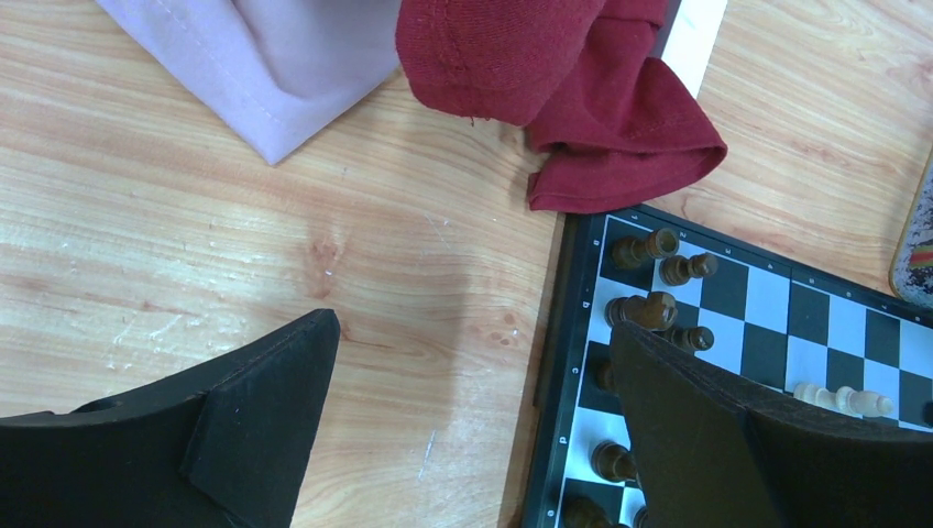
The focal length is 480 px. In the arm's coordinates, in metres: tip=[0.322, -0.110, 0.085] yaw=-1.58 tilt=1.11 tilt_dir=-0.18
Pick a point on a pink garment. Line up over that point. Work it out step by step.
Pink garment: at (280, 61)
Going straight down, the gripper lands at: (421, 340)
Error right in the picture: about -0.071 m
Error up in the picture: about 0.111 m
Picture right, in the arm's axes = (cos(yaw), sin(yaw)) = (cos(-1.58), sin(-1.58)) = (-0.009, -1.000)
Picture up, in the arm's axes = (-sin(yaw), cos(yaw)) = (1.000, -0.009)
Move = error right * picture right + error up * picture up = -0.071 * (-0.009, -1.000) + 0.111 * (1.000, -0.009) = (0.112, 0.070) m
Goal = tip + move = (0.322, -0.110) + (0.112, 0.070) = (0.434, -0.040) m
Length of the move = sqrt(0.112^2 + 0.070^2) = 0.132 m
Lined up before moving (within 0.02 m)? 0.132 >= 0.02, so no
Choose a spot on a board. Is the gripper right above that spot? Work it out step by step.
Board: at (837, 334)
Going straight down, the gripper lands at: (421, 340)
Error right in the picture: about 0.248 m
Error up in the picture: about 0.011 m
Picture right, in the arm's axes = (cos(yaw), sin(yaw)) = (cos(-1.58), sin(-1.58)) = (-0.009, -1.000)
Picture up, in the arm's axes = (-sin(yaw), cos(yaw)) = (1.000, -0.009)
Move = error right * picture right + error up * picture up = 0.248 * (-0.009, -1.000) + 0.011 * (1.000, -0.009) = (0.009, -0.248) m
Goal = tip + move = (0.322, -0.110) + (0.009, -0.248) = (0.331, -0.358) m
Length of the move = sqrt(0.009^2 + (-0.248)^2) = 0.248 m
Lined up (within 0.02 m)? 0.248 >= 0.02, so no
